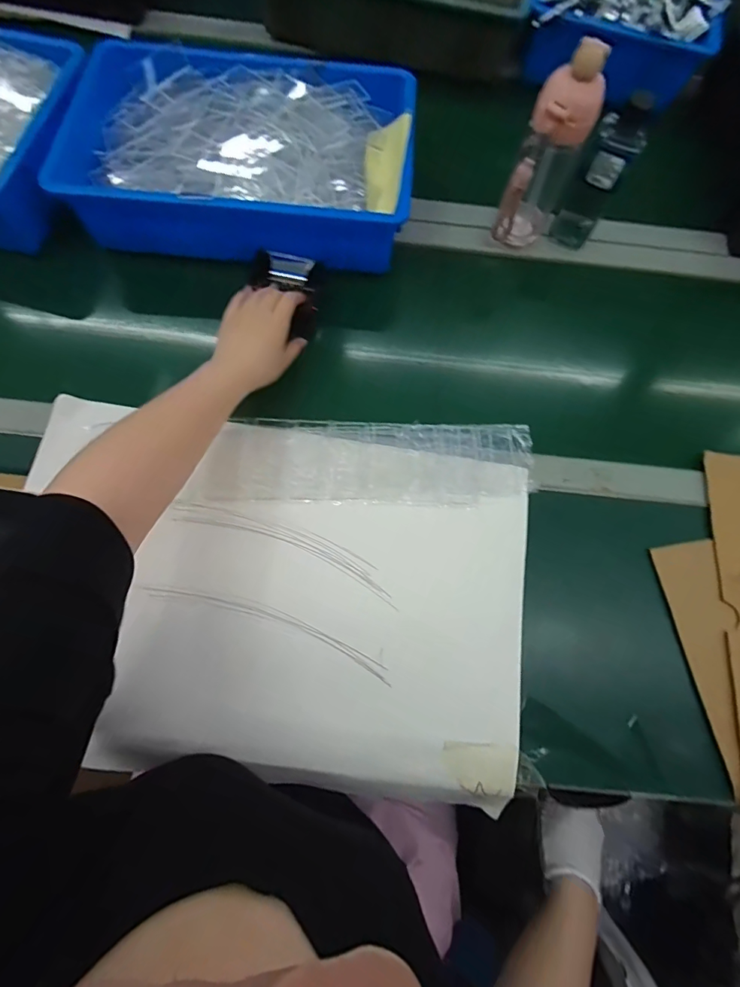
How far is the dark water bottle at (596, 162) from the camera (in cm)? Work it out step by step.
Endpoints: (648, 93), (563, 246)
Physical size ~ 21.6 cm
Apparent size = sqrt((648 - 563)**2 + (246 - 93)**2) = 175 px
Focal length ~ 430 px
Distance = focal length * physical size / apparent size = 430 * 21.6 / 175 = 53.1 cm
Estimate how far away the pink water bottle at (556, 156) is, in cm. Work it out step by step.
Endpoints: (600, 40), (500, 243)
Physical size ~ 25.9 cm
Apparent size = sqrt((600 - 500)**2 + (243 - 40)**2) = 226 px
Distance = focal length * physical size / apparent size = 430 * 25.9 / 226 = 49.3 cm
